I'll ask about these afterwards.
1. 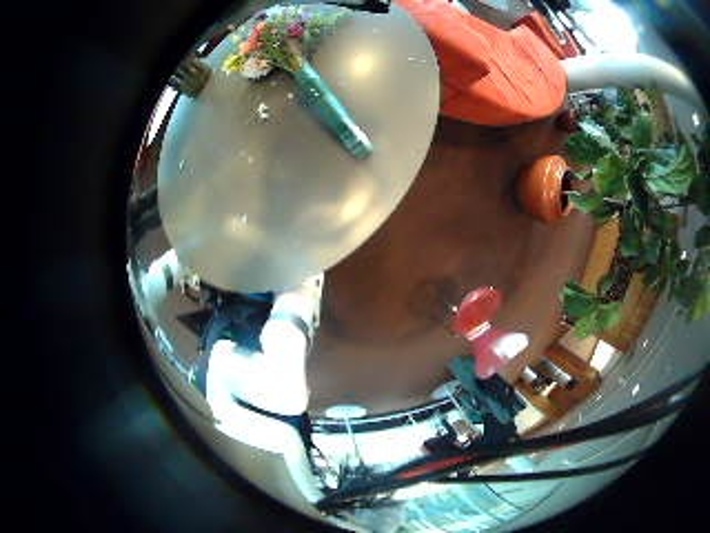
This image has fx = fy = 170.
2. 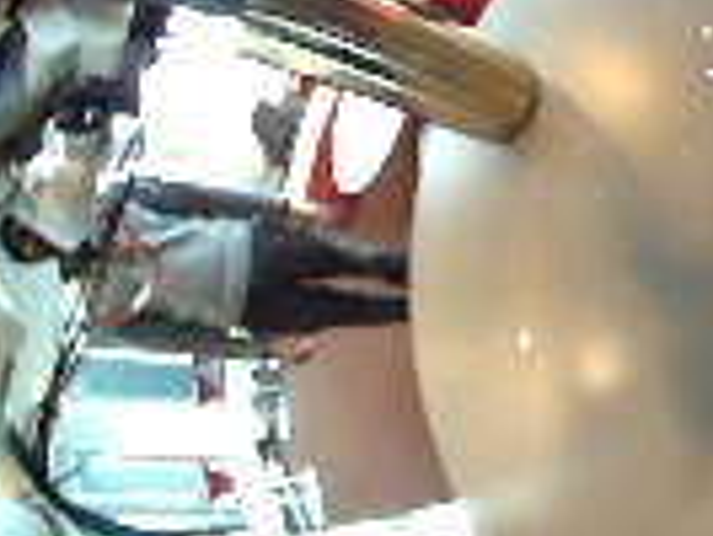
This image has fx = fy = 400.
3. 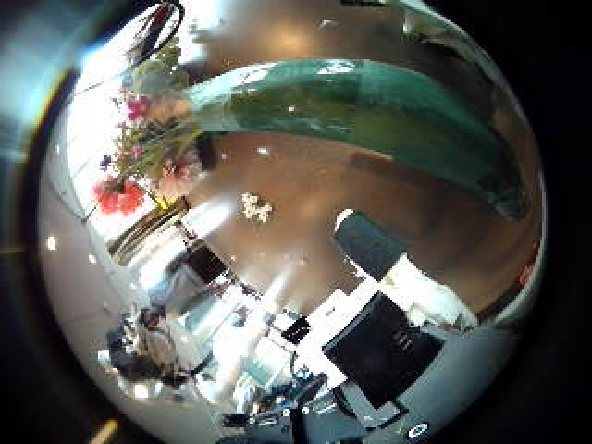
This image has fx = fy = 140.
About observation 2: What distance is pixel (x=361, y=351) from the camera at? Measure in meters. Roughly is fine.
2.9m
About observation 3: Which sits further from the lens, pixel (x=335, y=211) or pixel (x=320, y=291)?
pixel (x=320, y=291)
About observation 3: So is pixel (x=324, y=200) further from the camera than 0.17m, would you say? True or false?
false
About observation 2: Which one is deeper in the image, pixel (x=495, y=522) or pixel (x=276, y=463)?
pixel (x=276, y=463)
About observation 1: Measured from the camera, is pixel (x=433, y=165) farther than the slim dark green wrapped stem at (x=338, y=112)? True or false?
true
